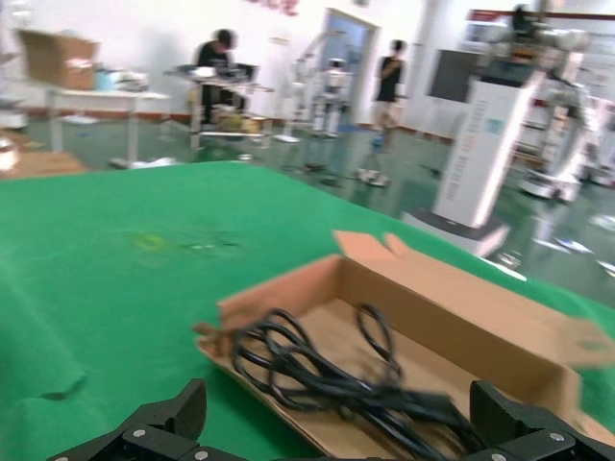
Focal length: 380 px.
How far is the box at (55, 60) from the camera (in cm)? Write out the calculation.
Real span ≈ 33.1 cm
Endpoints: (52, 84), (60, 34)
Apparent span = √((60 − 52)² + (84 − 34)²) = 51 px
Distance = focal length × real span / apparent span = 380 × 33.1 / 51 = 246.6 cm
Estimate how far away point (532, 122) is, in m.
4.531
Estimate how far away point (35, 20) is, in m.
3.441
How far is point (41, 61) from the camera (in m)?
2.452
